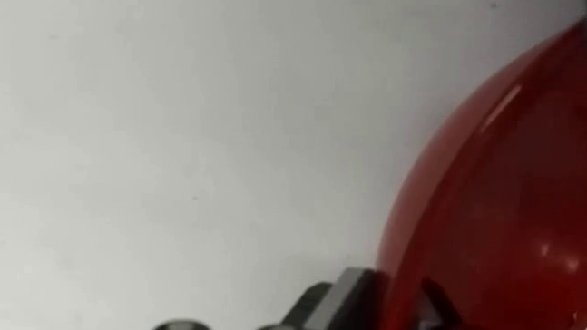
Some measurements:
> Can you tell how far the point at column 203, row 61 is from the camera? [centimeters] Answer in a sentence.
The point at column 203, row 61 lies at roughly 22.1 cm from the camera.
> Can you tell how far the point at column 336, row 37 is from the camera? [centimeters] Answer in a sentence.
The point at column 336, row 37 lies at roughly 22.1 cm from the camera.
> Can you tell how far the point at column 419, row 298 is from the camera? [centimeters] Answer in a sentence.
The point at column 419, row 298 lies at roughly 14.9 cm from the camera.
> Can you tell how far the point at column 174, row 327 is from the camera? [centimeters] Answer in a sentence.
The point at column 174, row 327 lies at roughly 12.5 cm from the camera.
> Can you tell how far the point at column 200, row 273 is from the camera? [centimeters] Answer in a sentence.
The point at column 200, row 273 lies at roughly 24.4 cm from the camera.
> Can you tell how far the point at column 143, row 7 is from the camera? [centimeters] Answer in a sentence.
The point at column 143, row 7 lies at roughly 21.5 cm from the camera.
